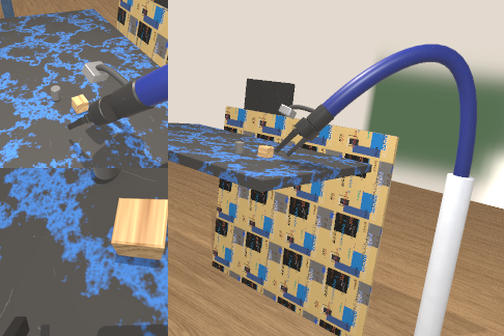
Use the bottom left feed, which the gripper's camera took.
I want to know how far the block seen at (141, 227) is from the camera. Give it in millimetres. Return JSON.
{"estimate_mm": 106}
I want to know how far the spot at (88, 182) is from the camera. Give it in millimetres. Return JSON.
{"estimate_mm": 173}
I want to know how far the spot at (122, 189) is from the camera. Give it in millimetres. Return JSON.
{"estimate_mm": 157}
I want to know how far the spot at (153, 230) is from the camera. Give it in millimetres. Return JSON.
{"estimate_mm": 102}
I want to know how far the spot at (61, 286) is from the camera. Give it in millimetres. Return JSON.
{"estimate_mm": 151}
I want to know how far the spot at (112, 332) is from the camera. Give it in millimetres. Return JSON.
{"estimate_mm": 126}
